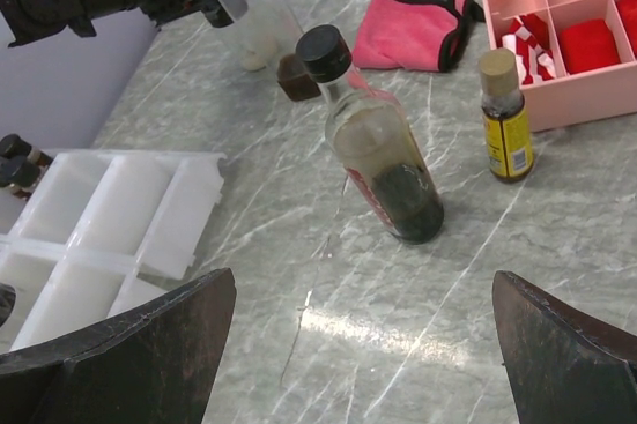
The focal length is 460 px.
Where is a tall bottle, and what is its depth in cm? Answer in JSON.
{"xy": [369, 131], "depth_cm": 33.3}
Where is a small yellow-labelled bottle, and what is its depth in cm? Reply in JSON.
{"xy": [504, 113], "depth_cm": 38.9}
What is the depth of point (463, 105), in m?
0.540
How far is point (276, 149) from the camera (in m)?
0.611
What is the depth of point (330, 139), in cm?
34.6
